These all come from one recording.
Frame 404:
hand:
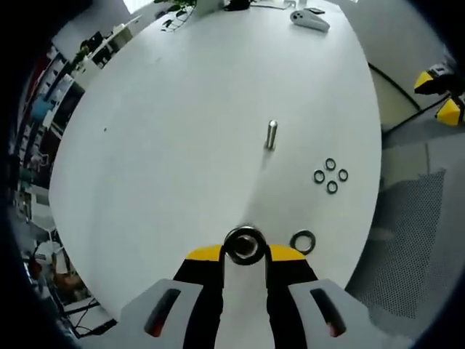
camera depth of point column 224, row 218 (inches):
7.7
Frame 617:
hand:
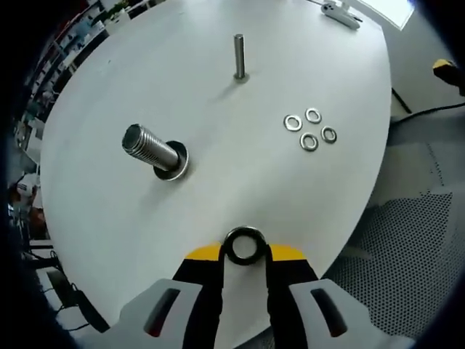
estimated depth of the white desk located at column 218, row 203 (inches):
5.2
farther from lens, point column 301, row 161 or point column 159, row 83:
point column 159, row 83
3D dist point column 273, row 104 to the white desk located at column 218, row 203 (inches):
4.5
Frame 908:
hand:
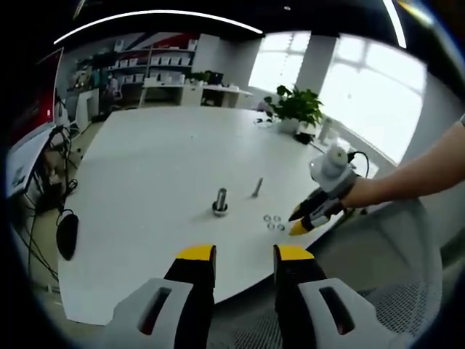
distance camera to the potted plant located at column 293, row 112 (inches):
35.9
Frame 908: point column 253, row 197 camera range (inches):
16.4
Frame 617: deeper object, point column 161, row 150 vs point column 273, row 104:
point column 273, row 104
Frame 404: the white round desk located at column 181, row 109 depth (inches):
9.4
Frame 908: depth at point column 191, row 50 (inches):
138.1
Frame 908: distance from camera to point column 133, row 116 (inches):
27.9
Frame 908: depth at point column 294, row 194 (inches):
18.9
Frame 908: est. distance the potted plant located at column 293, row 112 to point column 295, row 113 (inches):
0.6
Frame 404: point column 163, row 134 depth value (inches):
9.1
